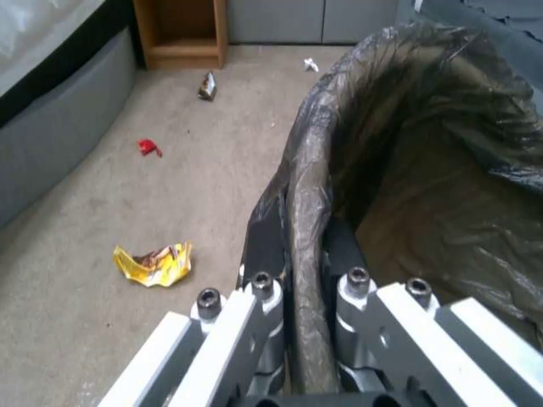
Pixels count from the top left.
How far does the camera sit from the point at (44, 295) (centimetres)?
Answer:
62.7 centimetres.
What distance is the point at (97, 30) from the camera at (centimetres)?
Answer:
100.7 centimetres.
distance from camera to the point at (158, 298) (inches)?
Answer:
25.0 inches.
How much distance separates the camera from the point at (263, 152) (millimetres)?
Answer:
1012 millimetres.
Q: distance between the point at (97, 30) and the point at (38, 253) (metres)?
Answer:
0.654 metres.
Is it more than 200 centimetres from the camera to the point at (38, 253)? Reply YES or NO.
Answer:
NO.
